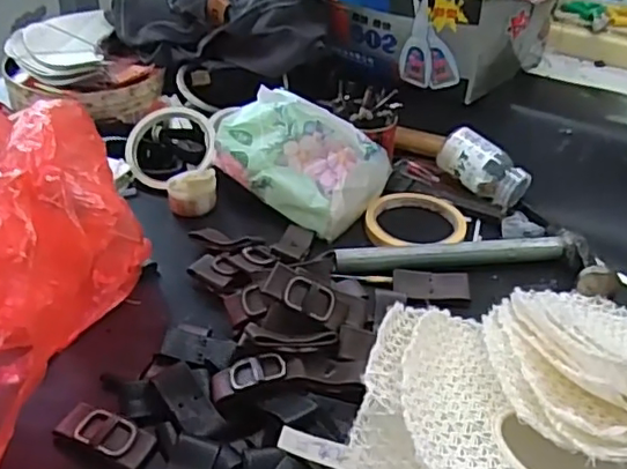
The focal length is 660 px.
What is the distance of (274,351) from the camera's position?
1.466 ft

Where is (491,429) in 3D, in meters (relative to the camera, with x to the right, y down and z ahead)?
(0.095, 0.104, 0.355)

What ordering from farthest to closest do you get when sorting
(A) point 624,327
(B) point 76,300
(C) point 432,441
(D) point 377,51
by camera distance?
(D) point 377,51, (A) point 624,327, (B) point 76,300, (C) point 432,441

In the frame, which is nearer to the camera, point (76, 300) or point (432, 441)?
point (432, 441)

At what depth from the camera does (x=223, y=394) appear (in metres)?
0.44

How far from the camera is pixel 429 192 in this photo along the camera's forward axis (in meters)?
0.68

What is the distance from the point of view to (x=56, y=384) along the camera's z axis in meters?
0.47

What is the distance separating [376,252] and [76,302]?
26.0 cm

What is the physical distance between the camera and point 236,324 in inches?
19.27

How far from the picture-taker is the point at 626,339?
0.50 meters

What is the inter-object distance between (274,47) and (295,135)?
16.1 centimetres

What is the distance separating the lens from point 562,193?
0.65m

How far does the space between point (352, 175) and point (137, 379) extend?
0.26m

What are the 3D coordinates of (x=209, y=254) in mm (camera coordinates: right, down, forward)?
(-87, 17, 557)

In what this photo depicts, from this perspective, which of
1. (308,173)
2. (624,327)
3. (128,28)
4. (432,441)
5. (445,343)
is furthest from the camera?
(128,28)

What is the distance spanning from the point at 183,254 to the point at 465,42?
34.5 centimetres

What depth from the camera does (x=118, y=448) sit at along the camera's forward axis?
1.334ft

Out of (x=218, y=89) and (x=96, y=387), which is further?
(x=218, y=89)

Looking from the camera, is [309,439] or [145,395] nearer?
[309,439]

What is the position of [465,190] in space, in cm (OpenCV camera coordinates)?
(15.6, -4.6, 67.9)

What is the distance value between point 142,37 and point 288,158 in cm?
29.7

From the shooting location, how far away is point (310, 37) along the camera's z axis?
68.5 centimetres

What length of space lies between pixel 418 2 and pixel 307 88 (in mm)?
166
